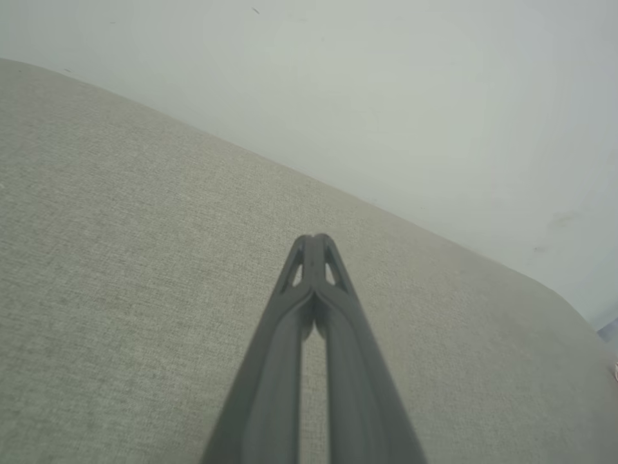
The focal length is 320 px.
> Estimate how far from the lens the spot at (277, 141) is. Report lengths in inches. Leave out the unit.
25.1
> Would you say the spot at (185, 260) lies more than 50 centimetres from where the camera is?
No.
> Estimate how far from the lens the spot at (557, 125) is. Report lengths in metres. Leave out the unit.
0.611
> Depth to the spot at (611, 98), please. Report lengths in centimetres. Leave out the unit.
57.2
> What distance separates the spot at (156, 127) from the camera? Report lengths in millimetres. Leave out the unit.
395
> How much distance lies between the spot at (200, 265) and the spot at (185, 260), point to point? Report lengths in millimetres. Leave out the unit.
12
